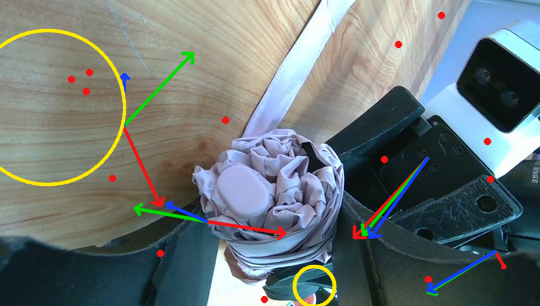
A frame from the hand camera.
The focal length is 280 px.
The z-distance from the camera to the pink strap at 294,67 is 158 mm.
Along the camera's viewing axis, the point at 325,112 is 225 mm out.
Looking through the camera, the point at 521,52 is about 126 mm away.
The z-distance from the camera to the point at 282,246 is 102 mm.
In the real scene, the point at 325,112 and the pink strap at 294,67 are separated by 75 mm, point to point.
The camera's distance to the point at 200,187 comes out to 104 mm.
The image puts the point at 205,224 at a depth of 105 mm.
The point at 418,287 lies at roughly 53 mm from the camera.
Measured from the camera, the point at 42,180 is 78 mm away.
